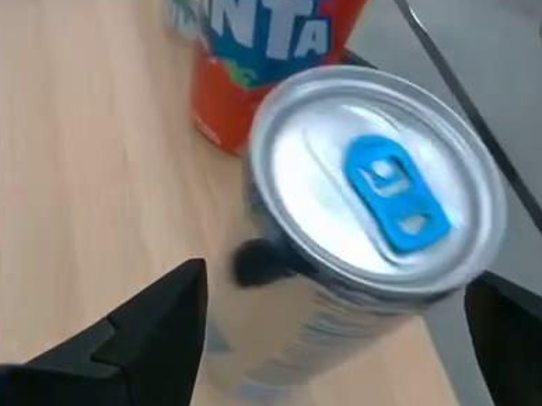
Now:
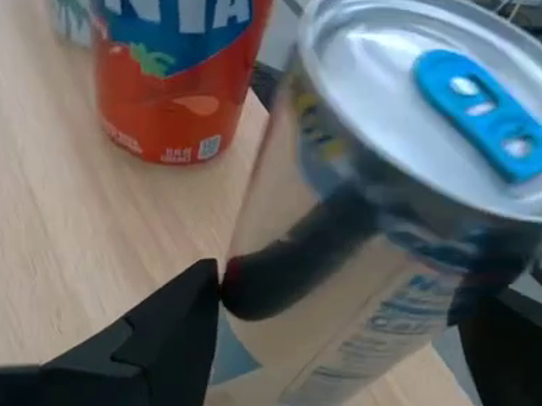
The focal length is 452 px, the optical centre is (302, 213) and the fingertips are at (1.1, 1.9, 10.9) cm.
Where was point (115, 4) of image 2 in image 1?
[219, 27]
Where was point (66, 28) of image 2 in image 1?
[175, 22]
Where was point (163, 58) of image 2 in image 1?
[249, 73]
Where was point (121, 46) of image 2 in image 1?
[217, 59]
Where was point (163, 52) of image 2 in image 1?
[250, 69]
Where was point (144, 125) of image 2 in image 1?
[225, 122]
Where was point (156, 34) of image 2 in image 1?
[247, 55]
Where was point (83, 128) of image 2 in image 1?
[173, 112]
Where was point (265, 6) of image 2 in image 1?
[342, 39]
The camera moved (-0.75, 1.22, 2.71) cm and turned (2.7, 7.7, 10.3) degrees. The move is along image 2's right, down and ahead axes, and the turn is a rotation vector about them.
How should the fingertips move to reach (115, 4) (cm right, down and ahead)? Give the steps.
Match in image 1: (219, 27)
Lens distortion: small
Without the rotation = (219, 27) rotated by (-2.7, -7.7, -10.3) degrees = (125, 68)
Parallax in y = 68 - 4 = 64 px
Pixels from centre = 68 - 213 = -145 px
Depth = (focal length · move down - pixels from centre · move ahead) / parallax = (452 · 1.22 - (-145) · 2.71) / 64 = (551.44 - (-392.95)) / 64 = 944.39 / 64 = 14.8 cm
Right of the camera = (x - centre x) · depth / focal length = (115 - 302) · 14.8 / 452 = -6.1 cm
Down from the camera = (y - centre y) · depth / focal length = (4 - 213) · 14.8 / 452 = -6.8 cm
Offset = (right, down, depth) - fingertips = (-6.1, -6.8, 14.8) - (1.1, 1.9, 10.9) = (-7.2, -8.7, 3.9) cm
Between the fingers? no
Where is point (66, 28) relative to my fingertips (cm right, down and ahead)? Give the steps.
Match in image 1: (175, 22)
Lens distortion: small
Without the rotation = (175, 22) rotated by (-2.7, -7.7, -10.3) degrees = (78, 69)
Parallax in y = 69 - 28 = 41 px
Pixels from centre = 69 - 213 = -144 px
Depth = (focal length · move down - pixels from centre · move ahead) / parallax = (452 · 1.22 - (-144) · 2.71) / 41 = (551.44 - (-390.24)) / 41 = 941.68 / 41 = 23.0 cm
Right of the camera = (x - centre x) · depth / focal length = (66 - 302) · 23.0 / 452 = -12.0 cm
Down from the camera = (y - centre y) · depth / focal length = (28 - 213) · 23.0 / 452 = -9.4 cm
Offset = (right, down, depth) - fingertips = (-12.0, -9.4, 23.0) - (1.1, 1.9, 10.9) = (-13.1, -11.3, 12.1) cm
Between the fingers? no
